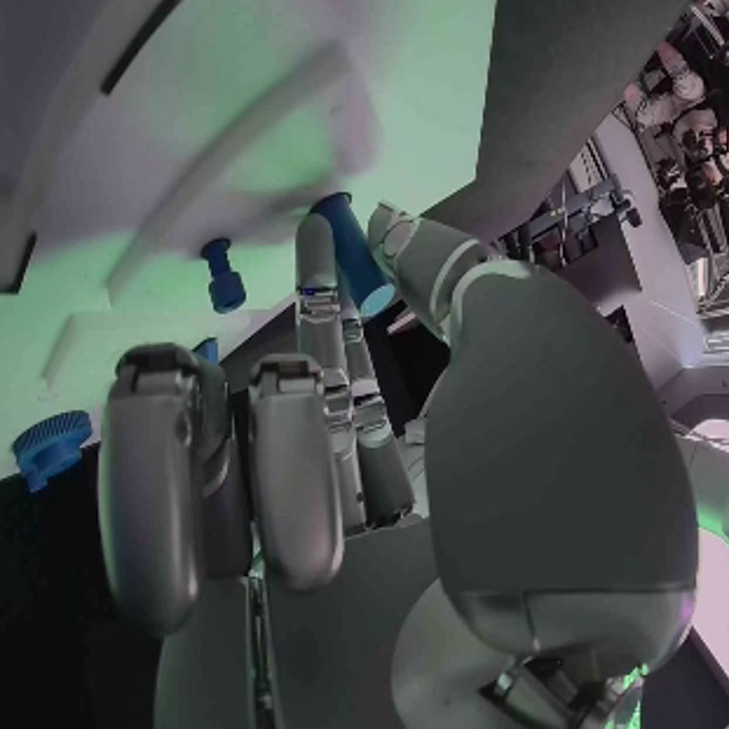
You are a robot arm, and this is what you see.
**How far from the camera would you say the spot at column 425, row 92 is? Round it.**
10 centimetres

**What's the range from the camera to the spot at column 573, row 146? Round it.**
24 centimetres

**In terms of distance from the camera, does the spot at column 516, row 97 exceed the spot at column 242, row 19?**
yes

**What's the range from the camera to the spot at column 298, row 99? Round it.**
7 centimetres

